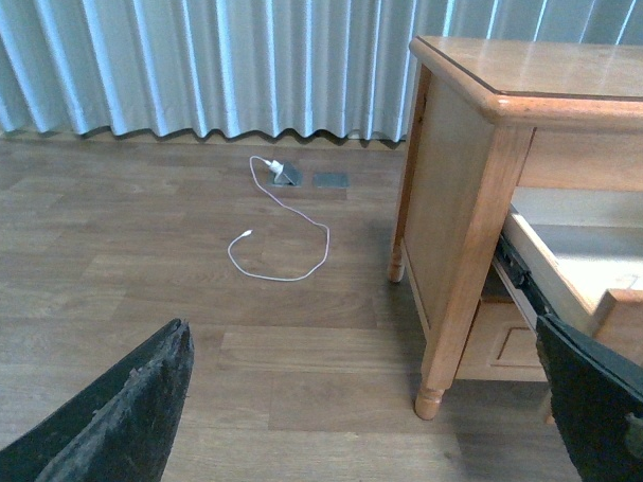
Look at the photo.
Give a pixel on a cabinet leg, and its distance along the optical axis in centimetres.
(432, 393), 63 centimeters
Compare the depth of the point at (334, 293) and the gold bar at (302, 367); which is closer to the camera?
Not found
